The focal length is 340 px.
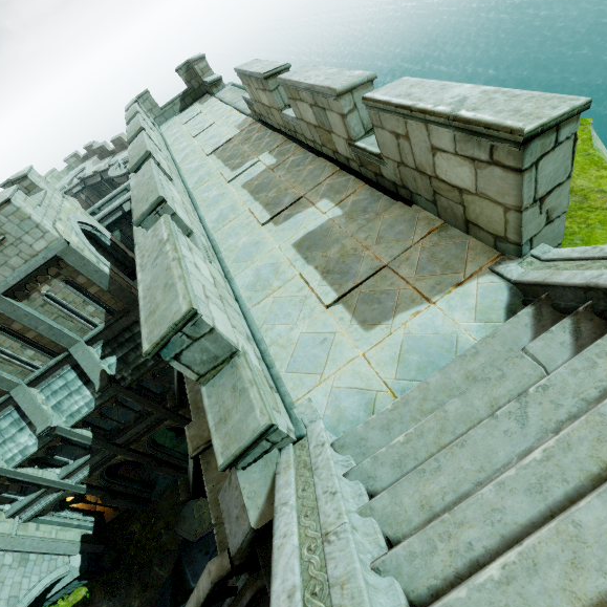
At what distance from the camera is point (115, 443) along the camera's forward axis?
17633mm

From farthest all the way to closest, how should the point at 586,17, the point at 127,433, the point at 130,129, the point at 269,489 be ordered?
1. the point at 586,17
2. the point at 127,433
3. the point at 130,129
4. the point at 269,489

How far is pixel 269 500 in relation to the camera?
9.43 feet

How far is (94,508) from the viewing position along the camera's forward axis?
867 inches

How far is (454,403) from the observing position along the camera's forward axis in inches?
96.9

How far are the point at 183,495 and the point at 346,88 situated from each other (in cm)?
1088

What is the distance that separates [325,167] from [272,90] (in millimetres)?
2409

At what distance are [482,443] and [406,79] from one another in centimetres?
404

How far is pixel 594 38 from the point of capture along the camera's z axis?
57.0m

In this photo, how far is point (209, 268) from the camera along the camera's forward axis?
4726 mm

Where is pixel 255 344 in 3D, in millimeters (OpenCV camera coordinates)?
(-597, 506, 4186)

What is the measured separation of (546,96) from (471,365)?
2239 millimetres

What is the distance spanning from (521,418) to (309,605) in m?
1.55

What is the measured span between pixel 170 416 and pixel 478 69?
76.0 m

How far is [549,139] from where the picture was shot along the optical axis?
2542 millimetres

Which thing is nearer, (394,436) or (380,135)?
(394,436)

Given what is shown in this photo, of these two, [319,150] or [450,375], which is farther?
[319,150]

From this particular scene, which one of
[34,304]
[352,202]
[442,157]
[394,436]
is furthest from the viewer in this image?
[34,304]

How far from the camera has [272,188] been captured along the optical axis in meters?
6.76

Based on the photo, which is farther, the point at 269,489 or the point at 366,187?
the point at 366,187

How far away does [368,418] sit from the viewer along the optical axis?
9.50 ft

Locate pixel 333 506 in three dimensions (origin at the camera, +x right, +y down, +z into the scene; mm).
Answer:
(191, 1263, 2086)

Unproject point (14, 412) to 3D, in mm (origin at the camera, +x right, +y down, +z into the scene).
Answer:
(-13220, 4975, 15554)
